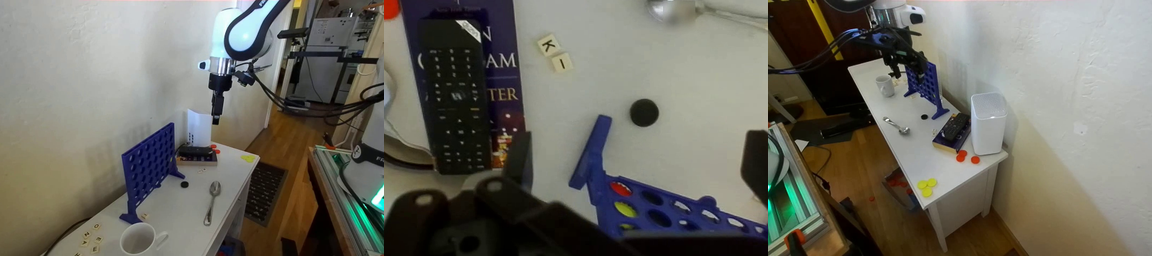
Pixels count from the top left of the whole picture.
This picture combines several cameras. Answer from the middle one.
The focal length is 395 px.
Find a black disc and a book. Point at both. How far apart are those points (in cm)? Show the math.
Black disc: pixel (644, 112), depth ≈ 43.8 cm
Book: pixel (502, 62), depth ≈ 38.8 cm
Offset across the image ≈ 15.8 cm
Depth offset = 43.8 − 38.8 = 5.0 cm
Distance = √(offset across the image² + depth offset²) = √(15.8² + 5.0²) = 16.6 cm
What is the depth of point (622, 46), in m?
0.413
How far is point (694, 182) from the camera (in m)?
0.482
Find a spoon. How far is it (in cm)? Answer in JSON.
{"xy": [735, 16], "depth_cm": 39.8}
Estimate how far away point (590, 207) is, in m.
0.493
